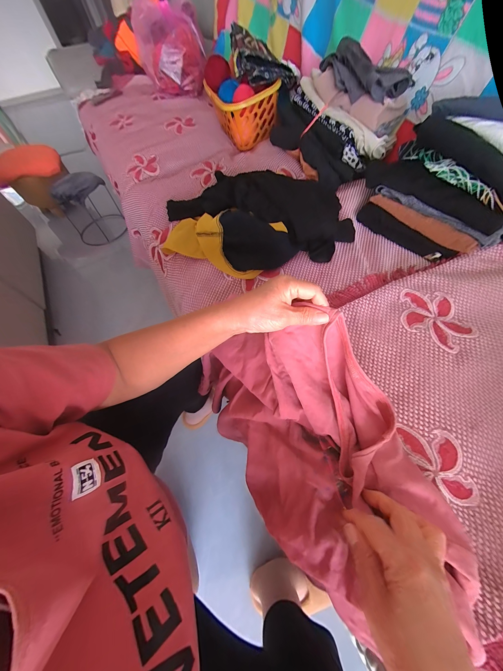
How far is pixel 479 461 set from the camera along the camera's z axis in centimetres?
29.2

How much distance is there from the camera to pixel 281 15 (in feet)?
2.808

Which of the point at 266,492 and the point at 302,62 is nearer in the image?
the point at 266,492

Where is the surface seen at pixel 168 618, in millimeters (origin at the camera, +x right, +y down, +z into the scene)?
(-75, 257, 204)

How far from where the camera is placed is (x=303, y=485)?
30.9 cm

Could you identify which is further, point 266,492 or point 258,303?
point 266,492

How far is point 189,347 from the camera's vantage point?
1.010 feet

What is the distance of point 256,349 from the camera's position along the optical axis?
0.355 m

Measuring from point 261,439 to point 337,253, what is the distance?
0.394 m

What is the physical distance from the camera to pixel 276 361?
0.311 m

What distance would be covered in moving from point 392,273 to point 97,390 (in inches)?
20.88

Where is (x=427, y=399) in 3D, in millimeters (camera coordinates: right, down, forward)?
(255, 92, 323)

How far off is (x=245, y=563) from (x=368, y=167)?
1071 mm

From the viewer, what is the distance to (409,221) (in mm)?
473

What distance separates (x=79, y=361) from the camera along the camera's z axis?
261 millimetres

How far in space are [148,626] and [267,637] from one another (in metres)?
0.298

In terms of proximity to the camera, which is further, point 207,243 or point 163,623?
point 207,243

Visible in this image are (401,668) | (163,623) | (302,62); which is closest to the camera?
(401,668)

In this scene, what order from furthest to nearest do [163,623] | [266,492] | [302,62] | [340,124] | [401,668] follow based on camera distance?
[302,62]
[340,124]
[266,492]
[163,623]
[401,668]

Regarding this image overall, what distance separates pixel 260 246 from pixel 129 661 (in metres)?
0.538

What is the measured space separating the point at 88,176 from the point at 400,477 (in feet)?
6.066

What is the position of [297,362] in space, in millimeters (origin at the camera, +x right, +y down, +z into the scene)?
(59, 35, 288)

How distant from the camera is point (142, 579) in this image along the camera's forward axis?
21.8 cm
